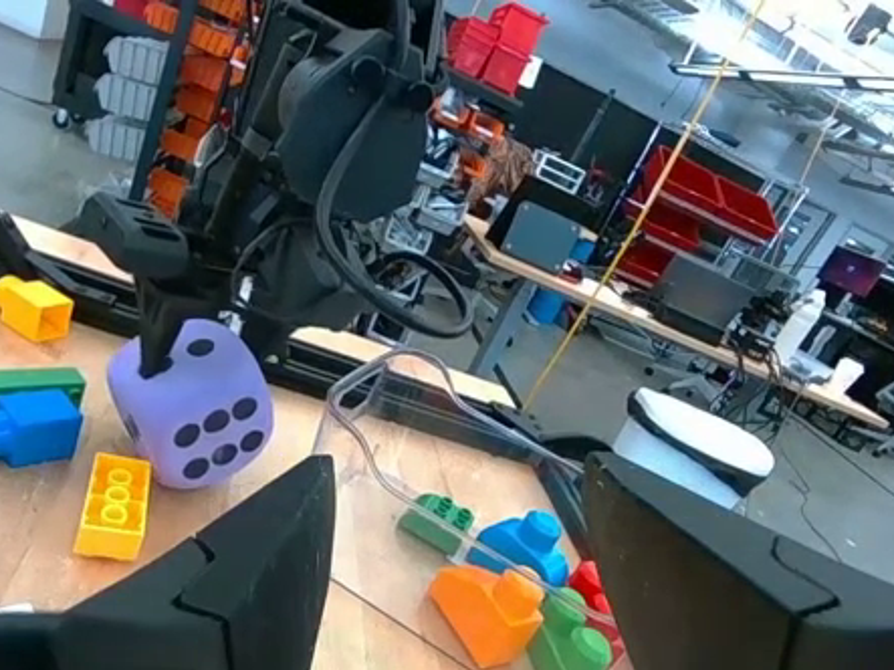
**Could you tell me whether the orange brick at column 487, row 602 would fit into a gap 3 centimeters wide? True or false?**
False.

